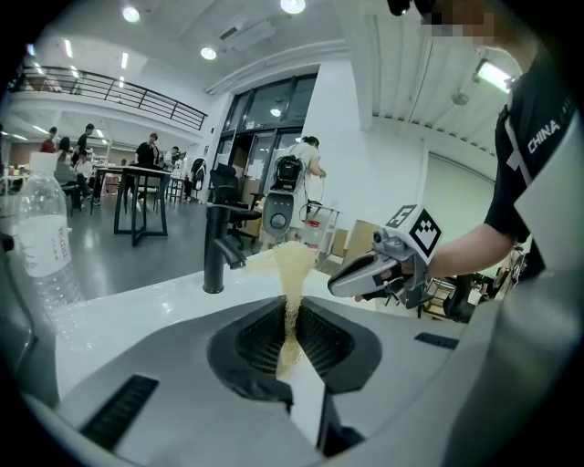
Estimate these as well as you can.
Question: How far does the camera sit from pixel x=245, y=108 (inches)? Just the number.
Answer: 136.9

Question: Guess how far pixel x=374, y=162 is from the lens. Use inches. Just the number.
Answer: 78.4

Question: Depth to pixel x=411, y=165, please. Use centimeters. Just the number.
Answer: 173.0

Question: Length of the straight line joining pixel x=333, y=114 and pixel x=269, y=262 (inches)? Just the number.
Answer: 121.8

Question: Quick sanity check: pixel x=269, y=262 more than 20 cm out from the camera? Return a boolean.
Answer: True

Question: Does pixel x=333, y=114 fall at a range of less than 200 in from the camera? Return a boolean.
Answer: True

